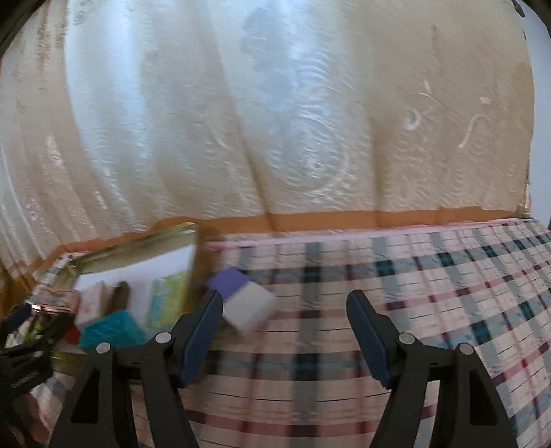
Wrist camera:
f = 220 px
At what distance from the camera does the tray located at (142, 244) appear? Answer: 11.7 in
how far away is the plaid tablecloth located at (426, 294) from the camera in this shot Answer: 7.2 in
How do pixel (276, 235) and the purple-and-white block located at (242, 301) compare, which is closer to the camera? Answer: the purple-and-white block located at (242, 301)
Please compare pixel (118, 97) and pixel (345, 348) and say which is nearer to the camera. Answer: pixel (345, 348)
